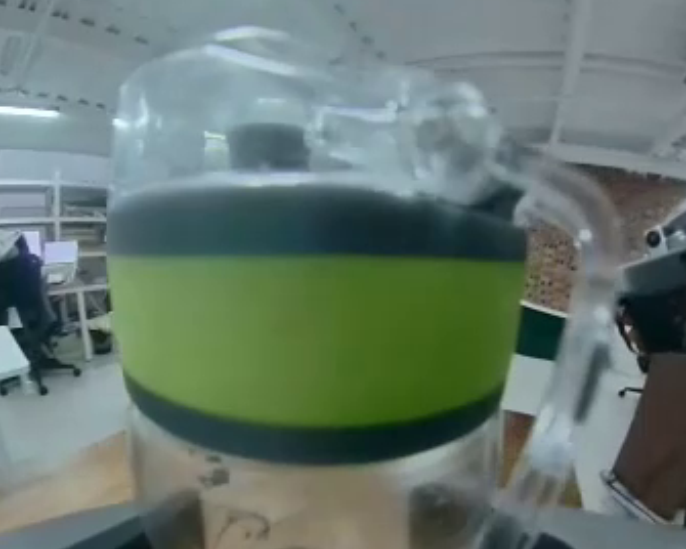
Query: what is distance of the spot at (54,195) to the camera
Report lengths in meters. Digits only.
Result: 2.57
Query: What's the straight distance from the spot at (52,384) over to the spot at (480,74) (meters)? Digits only.
Result: 4.62
Query: What distance separates the spot at (44,334) from the camera (meters)? Digits only.
Result: 1.60
Query: I'd like the distance from the camera to the spot at (480,74). Report lengths in meters. Digits only.
Result: 2.82
